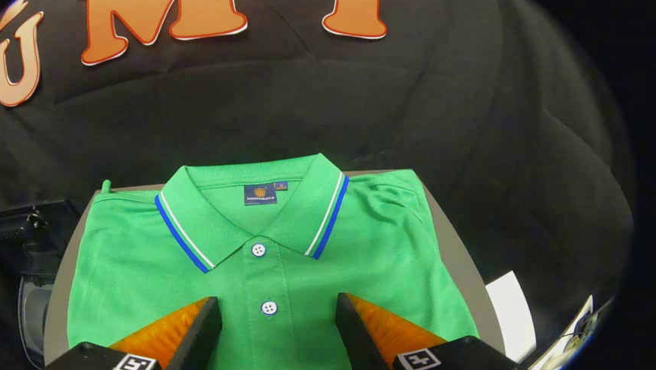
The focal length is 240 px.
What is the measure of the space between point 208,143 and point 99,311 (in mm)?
516

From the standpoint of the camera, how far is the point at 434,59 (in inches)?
21.58

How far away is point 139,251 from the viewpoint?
0.14 m

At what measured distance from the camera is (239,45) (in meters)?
0.40

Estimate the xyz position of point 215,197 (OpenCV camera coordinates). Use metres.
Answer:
(-0.089, 0.011, 0.181)

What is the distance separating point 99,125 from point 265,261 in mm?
587

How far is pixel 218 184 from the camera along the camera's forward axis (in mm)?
190

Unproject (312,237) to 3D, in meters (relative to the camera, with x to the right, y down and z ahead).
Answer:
(-0.010, 0.041, 0.164)

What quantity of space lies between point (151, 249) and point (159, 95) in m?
0.44

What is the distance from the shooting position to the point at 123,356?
0.04 meters

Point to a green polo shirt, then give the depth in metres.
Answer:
(390,257), 0.165 metres

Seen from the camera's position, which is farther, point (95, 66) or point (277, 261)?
point (95, 66)

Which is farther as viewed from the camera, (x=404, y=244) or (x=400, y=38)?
(x=400, y=38)

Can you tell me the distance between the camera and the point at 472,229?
1081 millimetres

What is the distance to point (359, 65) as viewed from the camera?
51.7 centimetres

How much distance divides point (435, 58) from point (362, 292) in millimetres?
698

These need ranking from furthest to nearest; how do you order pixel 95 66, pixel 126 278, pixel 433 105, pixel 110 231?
1. pixel 433 105
2. pixel 95 66
3. pixel 110 231
4. pixel 126 278

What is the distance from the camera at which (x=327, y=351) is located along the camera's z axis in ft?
0.36
